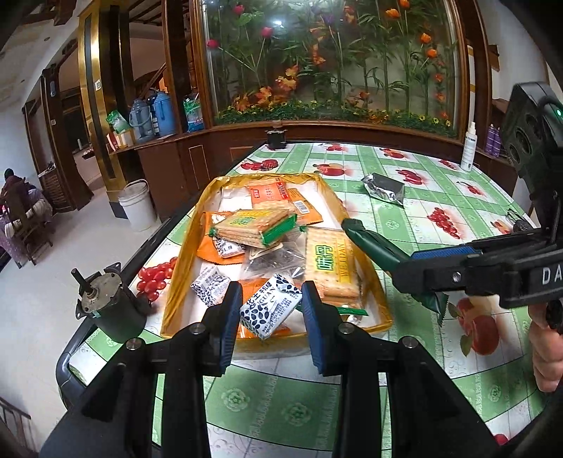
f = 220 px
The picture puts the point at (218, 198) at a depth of 0.36 m.
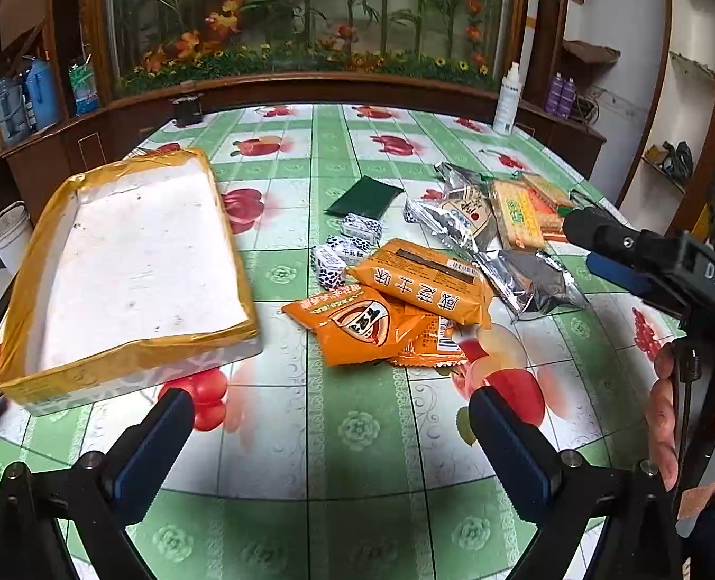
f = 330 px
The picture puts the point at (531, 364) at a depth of 0.21 m.
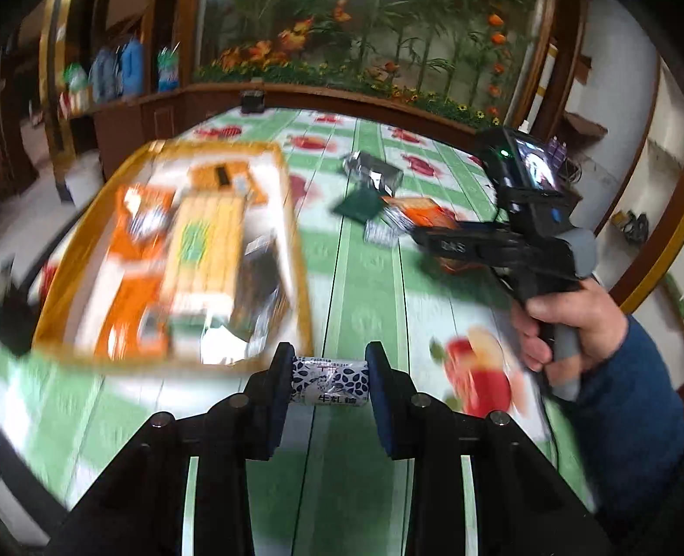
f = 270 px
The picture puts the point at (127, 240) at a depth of 0.18 m.
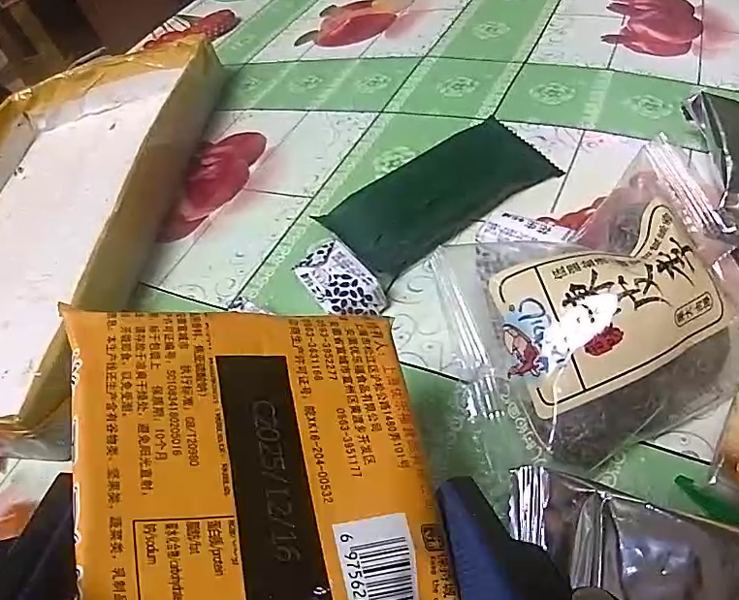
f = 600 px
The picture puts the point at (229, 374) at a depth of 0.12 m.
